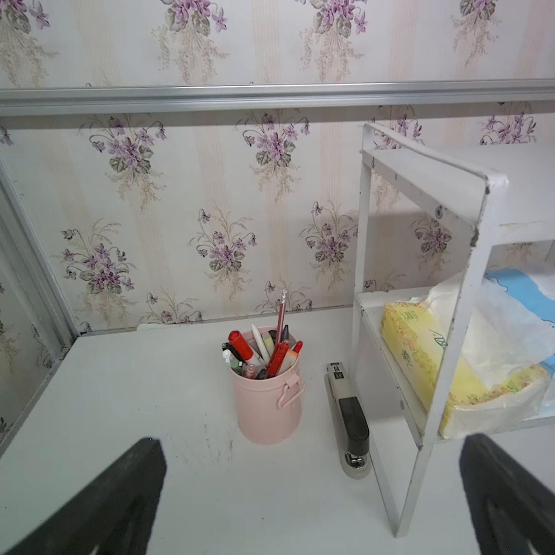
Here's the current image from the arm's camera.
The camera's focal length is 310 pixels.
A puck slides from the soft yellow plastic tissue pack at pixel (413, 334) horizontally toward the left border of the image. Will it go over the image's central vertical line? Yes
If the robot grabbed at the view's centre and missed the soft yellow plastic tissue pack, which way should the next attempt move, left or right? Right
